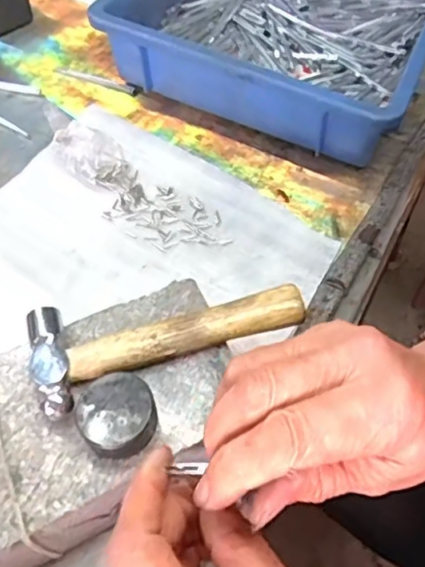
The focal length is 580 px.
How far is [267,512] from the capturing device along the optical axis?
21.3 centimetres

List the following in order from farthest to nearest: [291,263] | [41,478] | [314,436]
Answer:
[291,263], [41,478], [314,436]

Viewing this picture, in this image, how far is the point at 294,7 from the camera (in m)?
0.60

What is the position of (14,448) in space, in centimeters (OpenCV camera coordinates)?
(-10.0, 8.3, 31.4)

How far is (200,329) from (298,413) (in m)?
0.13

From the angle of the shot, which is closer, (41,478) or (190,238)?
(41,478)

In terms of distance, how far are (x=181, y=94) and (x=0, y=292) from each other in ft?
0.79

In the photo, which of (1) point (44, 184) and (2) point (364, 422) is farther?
(1) point (44, 184)

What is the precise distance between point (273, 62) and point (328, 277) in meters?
0.27

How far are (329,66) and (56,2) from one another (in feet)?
1.08

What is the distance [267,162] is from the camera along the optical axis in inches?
19.88

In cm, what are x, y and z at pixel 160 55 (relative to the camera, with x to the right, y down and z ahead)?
(-4.6, -19.8, 48.7)

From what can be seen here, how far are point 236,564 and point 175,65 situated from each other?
39.5 centimetres

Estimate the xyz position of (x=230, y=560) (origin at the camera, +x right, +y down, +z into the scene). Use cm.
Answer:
(0.7, 10.2, 22.7)

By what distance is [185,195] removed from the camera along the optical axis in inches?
18.95

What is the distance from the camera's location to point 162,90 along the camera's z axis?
0.54 metres

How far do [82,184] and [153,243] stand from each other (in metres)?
0.09

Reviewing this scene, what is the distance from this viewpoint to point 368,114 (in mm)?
425

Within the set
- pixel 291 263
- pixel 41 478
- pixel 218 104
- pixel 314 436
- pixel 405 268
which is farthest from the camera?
pixel 405 268

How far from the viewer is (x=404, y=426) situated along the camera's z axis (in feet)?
0.67

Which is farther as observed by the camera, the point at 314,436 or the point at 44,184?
the point at 44,184

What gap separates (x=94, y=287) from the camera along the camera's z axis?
43.8cm

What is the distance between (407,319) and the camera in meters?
1.05
